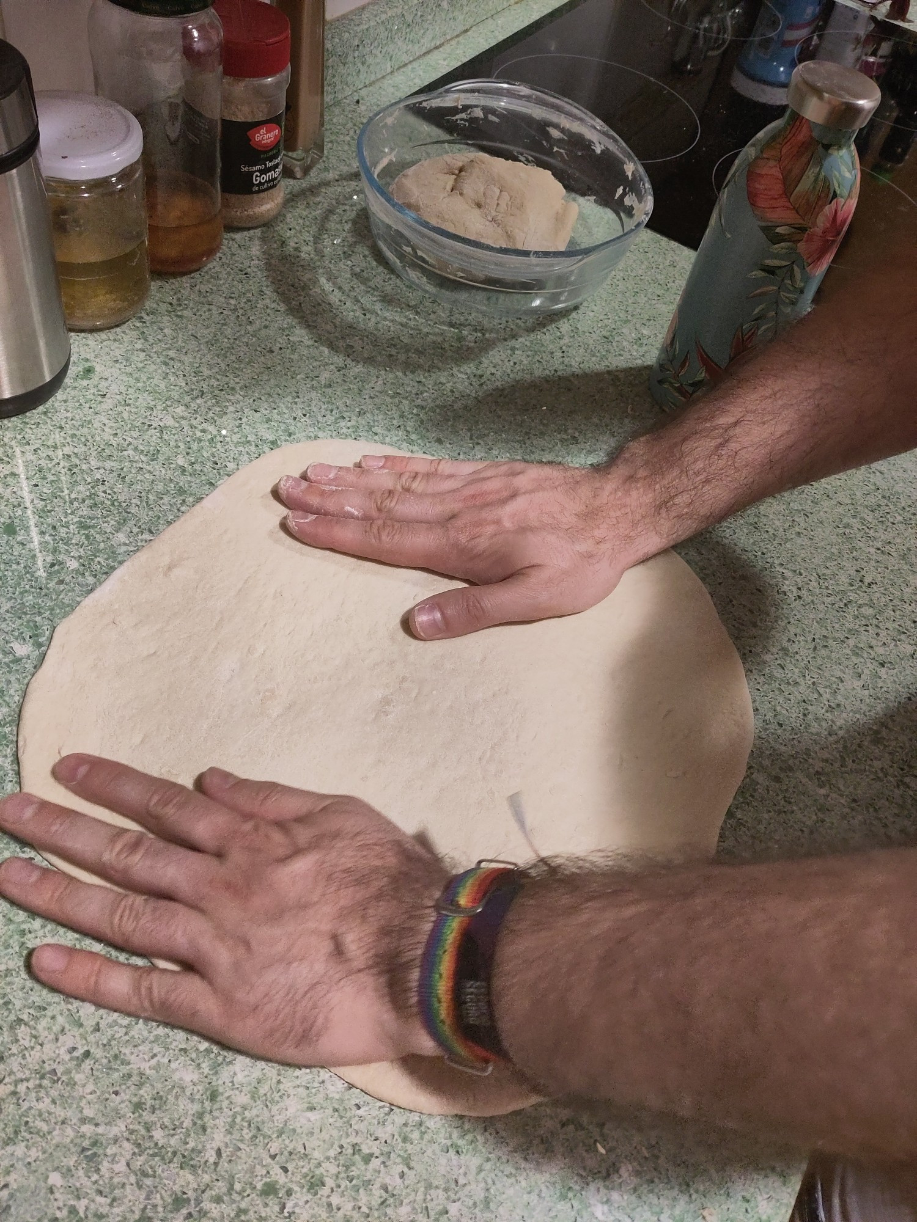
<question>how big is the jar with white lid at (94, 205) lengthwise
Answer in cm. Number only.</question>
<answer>12.7</answer>
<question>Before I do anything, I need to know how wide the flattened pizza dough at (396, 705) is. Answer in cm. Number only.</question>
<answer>35.6</answer>
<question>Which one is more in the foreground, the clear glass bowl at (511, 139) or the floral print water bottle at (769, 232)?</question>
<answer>floral print water bottle</answer>
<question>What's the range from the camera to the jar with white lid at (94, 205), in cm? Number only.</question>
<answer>68.9</answer>
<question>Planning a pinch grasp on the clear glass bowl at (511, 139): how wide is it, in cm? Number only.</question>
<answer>20.4</answer>
